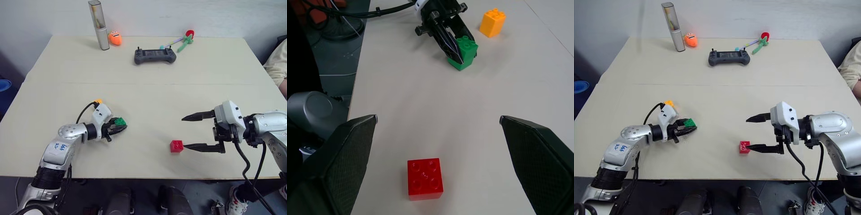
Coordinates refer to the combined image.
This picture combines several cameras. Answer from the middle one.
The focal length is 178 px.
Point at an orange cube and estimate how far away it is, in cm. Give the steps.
Position in the image: (492, 22)
Edges: (482, 18), (502, 26)
Span in the image = sqrt((502 - 482)**2 + (26 - 18)**2) = 22 px
Real span ~ 4.0 cm
Distance from the camera = focal length * real span / span in the image = 178 * 4.0 / 22 = 32.4 cm
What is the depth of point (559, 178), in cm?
5.8
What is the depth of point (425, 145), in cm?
21.0
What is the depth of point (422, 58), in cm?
30.0
